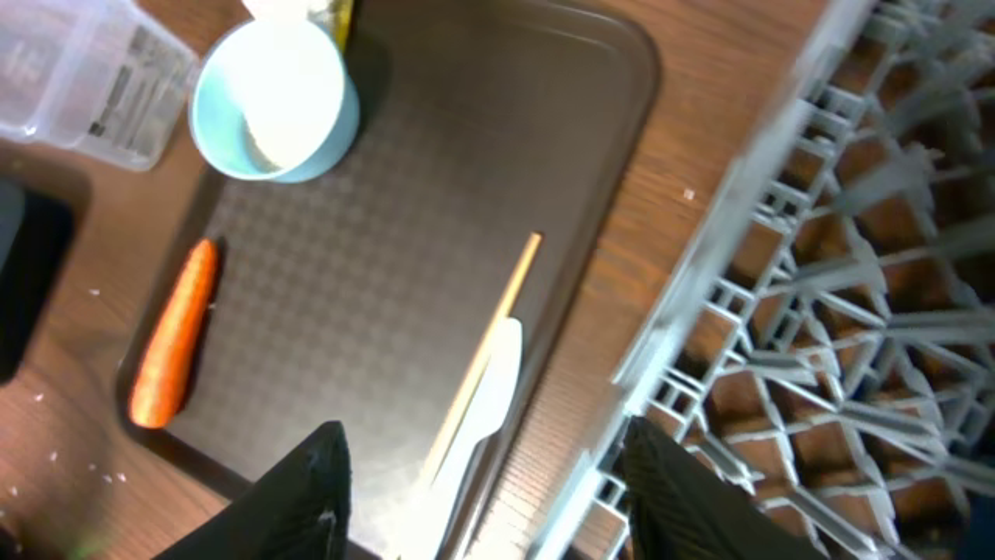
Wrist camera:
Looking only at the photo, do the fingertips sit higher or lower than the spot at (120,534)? Higher.
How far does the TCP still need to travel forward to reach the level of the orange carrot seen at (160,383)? Around 9 inches.
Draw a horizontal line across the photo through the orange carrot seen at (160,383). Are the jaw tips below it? Yes.
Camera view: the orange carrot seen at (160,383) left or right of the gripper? Left.
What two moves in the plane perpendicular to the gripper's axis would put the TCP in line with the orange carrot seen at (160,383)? Left by 9 inches; down by 6 inches.
